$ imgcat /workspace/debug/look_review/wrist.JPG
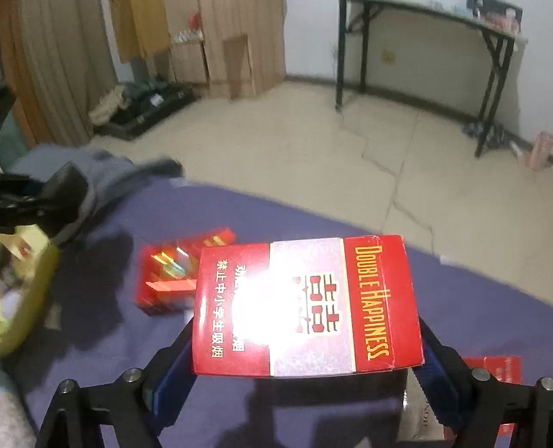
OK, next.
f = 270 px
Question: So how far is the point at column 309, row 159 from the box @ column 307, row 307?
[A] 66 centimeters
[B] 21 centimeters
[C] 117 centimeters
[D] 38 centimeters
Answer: C

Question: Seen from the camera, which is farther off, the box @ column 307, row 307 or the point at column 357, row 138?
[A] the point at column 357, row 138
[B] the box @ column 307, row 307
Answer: A

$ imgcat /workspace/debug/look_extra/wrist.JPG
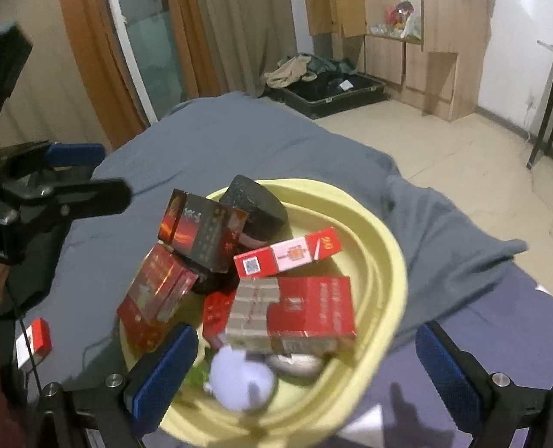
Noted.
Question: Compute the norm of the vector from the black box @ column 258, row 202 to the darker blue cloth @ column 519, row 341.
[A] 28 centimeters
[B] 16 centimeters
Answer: A

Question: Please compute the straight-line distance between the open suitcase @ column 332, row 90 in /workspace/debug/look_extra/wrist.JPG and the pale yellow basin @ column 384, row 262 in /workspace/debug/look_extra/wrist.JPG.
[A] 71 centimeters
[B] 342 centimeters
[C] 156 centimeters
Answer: C

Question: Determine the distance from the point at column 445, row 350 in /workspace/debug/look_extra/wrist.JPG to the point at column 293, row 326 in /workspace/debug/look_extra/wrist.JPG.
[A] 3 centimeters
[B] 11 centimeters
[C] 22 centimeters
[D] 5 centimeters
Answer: B

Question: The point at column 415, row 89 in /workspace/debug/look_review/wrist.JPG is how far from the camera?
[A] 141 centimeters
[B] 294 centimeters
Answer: A

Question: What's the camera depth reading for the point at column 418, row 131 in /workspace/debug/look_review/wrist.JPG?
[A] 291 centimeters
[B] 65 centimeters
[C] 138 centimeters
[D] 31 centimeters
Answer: C

